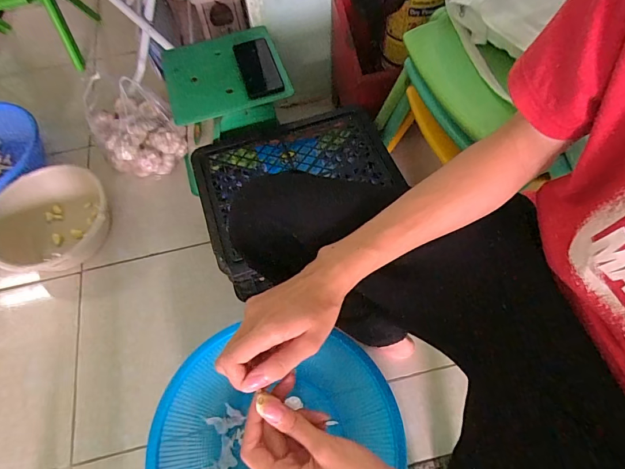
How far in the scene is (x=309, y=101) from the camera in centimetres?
116.5

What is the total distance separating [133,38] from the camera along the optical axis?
55.82 inches

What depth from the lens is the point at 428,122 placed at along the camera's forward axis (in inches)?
32.16

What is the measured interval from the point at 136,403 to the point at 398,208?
68.2 cm

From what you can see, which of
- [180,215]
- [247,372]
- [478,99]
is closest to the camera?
[247,372]

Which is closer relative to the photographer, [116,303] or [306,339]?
[306,339]

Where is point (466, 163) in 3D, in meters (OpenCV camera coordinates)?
(0.155, -0.072, 0.389)

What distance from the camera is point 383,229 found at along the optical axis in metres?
0.383

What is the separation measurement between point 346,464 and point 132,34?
1604 mm

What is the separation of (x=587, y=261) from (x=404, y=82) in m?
0.573

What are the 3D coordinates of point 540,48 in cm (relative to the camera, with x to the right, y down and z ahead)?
(19.4, -15.9, 32.9)

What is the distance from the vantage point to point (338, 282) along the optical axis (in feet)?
1.190

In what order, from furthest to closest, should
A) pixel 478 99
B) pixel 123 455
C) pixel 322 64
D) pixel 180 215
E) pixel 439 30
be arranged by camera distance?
pixel 322 64, pixel 180 215, pixel 123 455, pixel 439 30, pixel 478 99

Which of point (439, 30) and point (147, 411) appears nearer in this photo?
point (439, 30)

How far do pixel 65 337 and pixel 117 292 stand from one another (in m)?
0.142

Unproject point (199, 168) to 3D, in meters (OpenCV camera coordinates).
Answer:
(-0.248, -0.145, 0.831)

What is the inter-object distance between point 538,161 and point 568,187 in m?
0.037

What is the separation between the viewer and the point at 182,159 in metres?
1.071

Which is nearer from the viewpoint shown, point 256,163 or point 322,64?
point 256,163

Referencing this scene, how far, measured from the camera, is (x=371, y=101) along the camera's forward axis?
0.910m

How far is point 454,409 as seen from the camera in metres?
0.736

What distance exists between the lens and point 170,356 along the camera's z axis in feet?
2.643

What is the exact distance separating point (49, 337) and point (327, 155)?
2.453 ft
